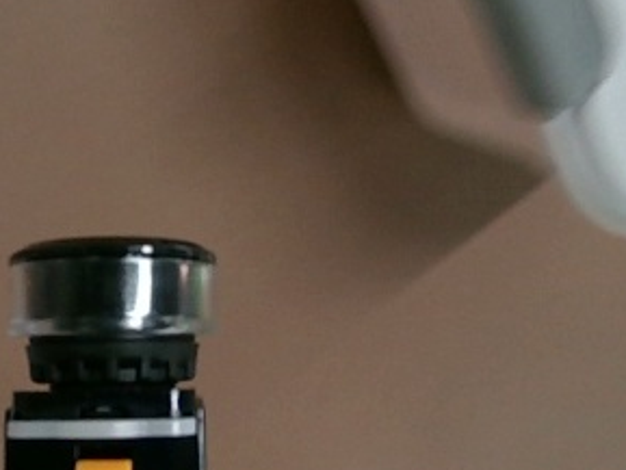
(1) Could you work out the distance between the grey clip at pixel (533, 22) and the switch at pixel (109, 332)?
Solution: 8.6 in.
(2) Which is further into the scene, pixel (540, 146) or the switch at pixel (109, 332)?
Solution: Pixel (540, 146).
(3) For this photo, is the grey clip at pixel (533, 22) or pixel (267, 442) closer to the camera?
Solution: The grey clip at pixel (533, 22).
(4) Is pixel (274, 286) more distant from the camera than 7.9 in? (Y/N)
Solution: Y.
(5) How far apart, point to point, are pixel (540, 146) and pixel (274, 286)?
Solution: 6.7 in.
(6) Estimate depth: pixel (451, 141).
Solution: 19.0 in.
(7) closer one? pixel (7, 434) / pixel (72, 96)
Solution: Pixel (7, 434).
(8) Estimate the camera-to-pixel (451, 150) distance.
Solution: 19.0 in.
